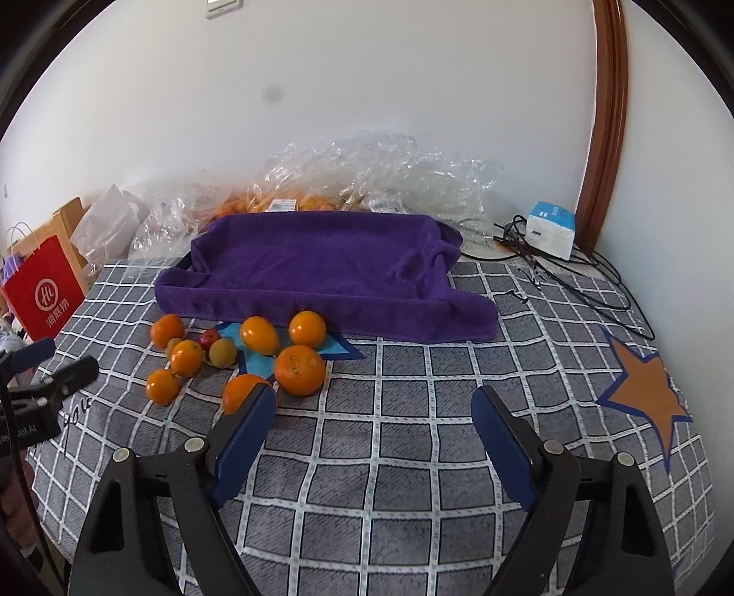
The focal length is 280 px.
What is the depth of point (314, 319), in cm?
24.4
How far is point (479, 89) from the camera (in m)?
0.38
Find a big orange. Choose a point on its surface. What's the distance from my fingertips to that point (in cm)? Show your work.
Where the fingertips would meet: at (374, 389), depth ≈ 12.9 cm
Big orange: at (299, 365), depth ≈ 20.5 cm
Forward = object depth − fingertip depth = 20.5 − 12.9 = 7.6 cm
Right of the fingertips ≈ -5.6 cm
Down from the fingertips ≈ 0.4 cm
Total distance = √(forward² + right² + down²) = √(7.6² + (-5.6)² + 0.4²) = 9.4 cm
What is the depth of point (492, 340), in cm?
26.0
